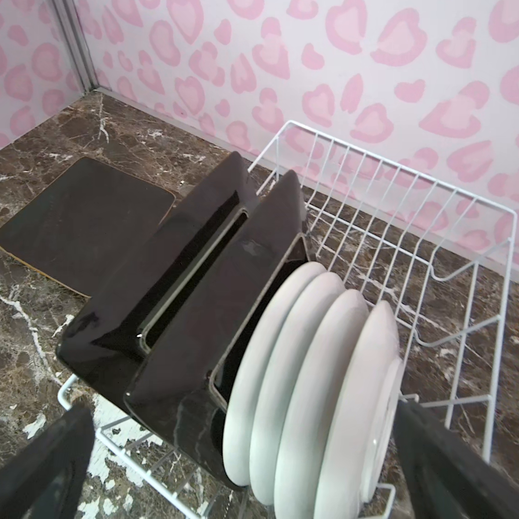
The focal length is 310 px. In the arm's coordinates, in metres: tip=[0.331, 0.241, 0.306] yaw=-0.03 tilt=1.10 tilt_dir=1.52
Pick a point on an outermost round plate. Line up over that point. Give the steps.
Outermost round plate: pixel (253, 366)
Spot straight below the gripper: (232, 458)
Error right in the picture ≈ 0.014 m
Error up in the picture ≈ 0.049 m
Picture right, in the arm's axes = (cos(yaw), sin(yaw)) = (cos(-0.03), sin(-0.03)) = (1.000, -0.030)
Picture up, in the arm's axes = (-sin(yaw), cos(yaw)) = (0.030, 1.000)
Move = error right × picture right + error up × picture up = 0.014 × (1.000, -0.030) + 0.049 × (0.030, 1.000) = (0.015, 0.049) m
Target = tip + move = (0.331, 0.241) + (0.015, 0.049) = (0.346, 0.290) m
Length of the move = √(0.015² + 0.049²) = 0.051 m
Lined up before moving (within 0.02 m)? 0.051 ≥ 0.02, so no
